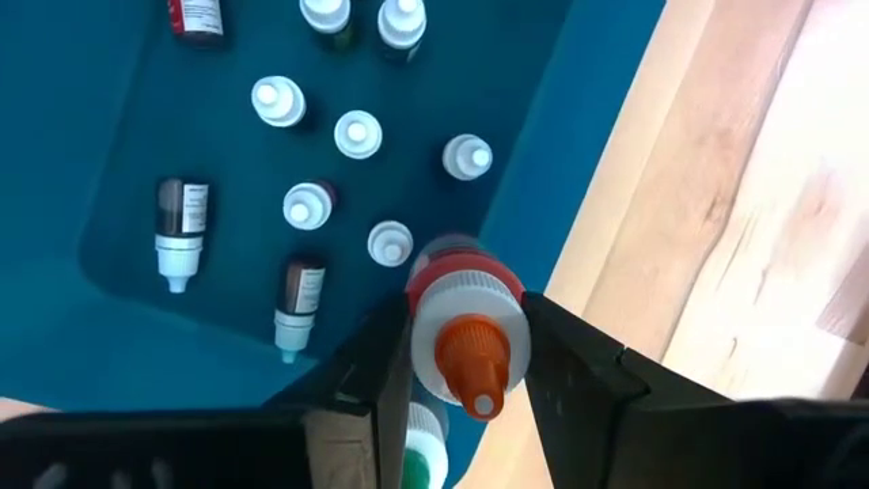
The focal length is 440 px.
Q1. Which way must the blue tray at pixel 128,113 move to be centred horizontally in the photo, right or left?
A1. Right

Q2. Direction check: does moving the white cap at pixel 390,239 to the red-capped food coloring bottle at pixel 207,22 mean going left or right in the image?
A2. Left

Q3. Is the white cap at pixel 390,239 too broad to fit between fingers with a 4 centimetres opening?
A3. No

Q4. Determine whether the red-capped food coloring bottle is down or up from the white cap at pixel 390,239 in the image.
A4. Up

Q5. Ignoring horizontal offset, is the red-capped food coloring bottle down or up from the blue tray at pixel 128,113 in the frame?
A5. Up

